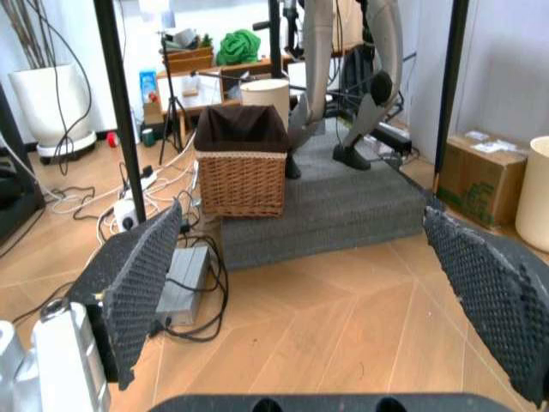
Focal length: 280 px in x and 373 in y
closer one (the surface at (390, 17), the surface at (191, 21)) = surface at (390, 17)
the surface at (345, 201) distance from viewpoint (centimeters) = 107
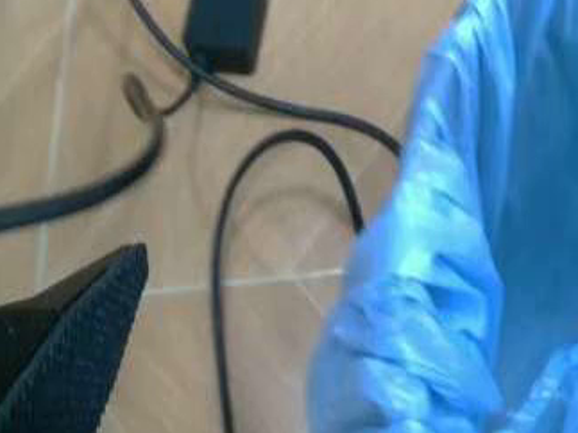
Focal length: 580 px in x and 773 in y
closer one (the surface at (244, 251), the surface at (135, 22)) = surface at (244, 251)
the surface at (274, 197) distance from viewpoint (centimeters) = 42
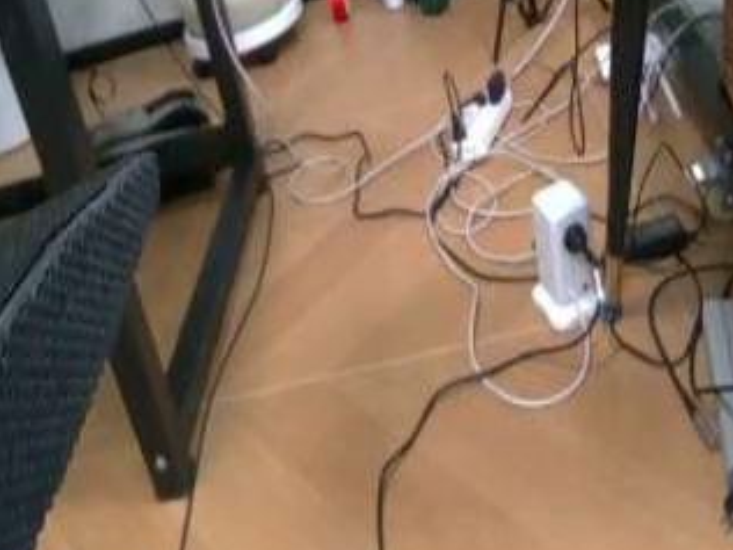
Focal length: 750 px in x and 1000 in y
closer one (the surface at (374, 63), the surface at (634, 89)) = surface at (634, 89)
the surface at (546, 263) distance from viewpoint (centimeters) = 122
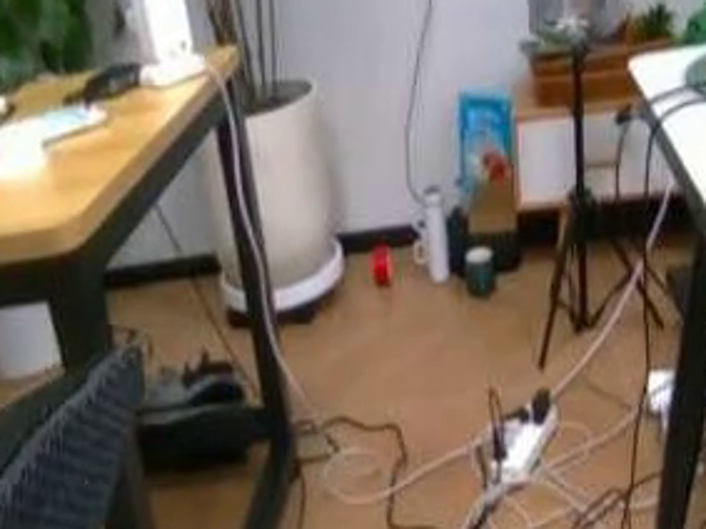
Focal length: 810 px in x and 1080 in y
closer one (the surface at (255, 268), the surface at (624, 295)) = surface at (255, 268)
the surface at (310, 135) distance from viewpoint (centimeters) = 242
